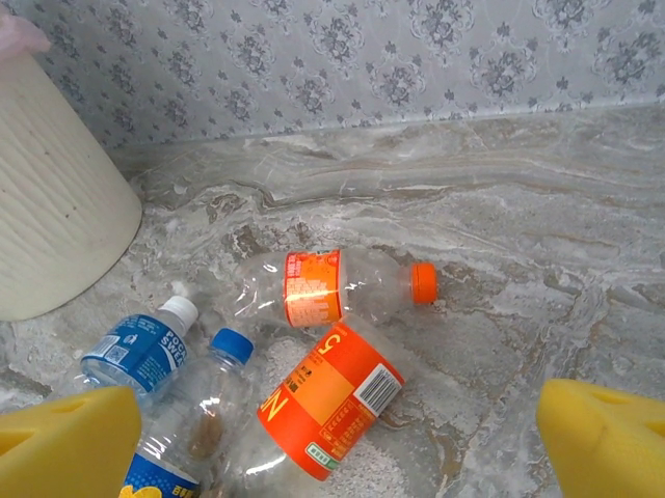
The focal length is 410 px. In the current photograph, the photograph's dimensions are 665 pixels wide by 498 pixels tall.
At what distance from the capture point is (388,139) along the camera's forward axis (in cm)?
47.2

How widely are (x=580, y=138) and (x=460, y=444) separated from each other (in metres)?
0.308

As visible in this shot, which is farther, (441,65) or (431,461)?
(441,65)

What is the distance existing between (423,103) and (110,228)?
39.4 centimetres

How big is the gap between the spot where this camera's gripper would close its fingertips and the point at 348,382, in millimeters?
143

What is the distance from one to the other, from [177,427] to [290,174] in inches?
11.97

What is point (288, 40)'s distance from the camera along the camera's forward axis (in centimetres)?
47.6

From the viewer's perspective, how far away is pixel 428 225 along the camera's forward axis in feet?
1.209

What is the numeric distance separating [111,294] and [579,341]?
43.8 centimetres

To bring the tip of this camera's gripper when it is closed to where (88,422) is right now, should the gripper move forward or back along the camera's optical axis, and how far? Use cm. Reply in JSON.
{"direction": "back", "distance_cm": 1.7}

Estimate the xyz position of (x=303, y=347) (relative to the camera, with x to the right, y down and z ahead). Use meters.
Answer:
(-0.024, 0.078, 0.324)

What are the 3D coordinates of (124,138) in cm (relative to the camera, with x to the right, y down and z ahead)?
(-36.5, -19.3, 70.1)

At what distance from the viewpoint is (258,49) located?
1.625 feet

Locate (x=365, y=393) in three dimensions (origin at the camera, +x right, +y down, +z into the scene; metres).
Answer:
(0.018, 0.083, 0.232)

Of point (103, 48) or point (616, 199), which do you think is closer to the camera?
point (616, 199)

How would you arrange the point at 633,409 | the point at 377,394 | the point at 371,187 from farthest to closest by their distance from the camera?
the point at 371,187 > the point at 377,394 > the point at 633,409

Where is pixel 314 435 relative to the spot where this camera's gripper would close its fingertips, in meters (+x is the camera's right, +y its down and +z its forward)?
(-0.012, 0.067, 0.130)

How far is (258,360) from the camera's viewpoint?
1.079 feet

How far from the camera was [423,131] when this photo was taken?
1.517 ft

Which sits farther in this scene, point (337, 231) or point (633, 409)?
point (337, 231)

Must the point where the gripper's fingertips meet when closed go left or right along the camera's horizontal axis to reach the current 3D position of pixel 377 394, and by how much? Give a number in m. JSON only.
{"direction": "right", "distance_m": 0.024}

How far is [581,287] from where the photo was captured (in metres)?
0.288

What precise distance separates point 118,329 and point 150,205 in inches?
10.67

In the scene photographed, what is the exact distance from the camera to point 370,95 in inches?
19.66

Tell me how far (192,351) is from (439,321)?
21.2 centimetres

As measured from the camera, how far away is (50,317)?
1.449 feet

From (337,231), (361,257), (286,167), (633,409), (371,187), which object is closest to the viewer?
(633,409)
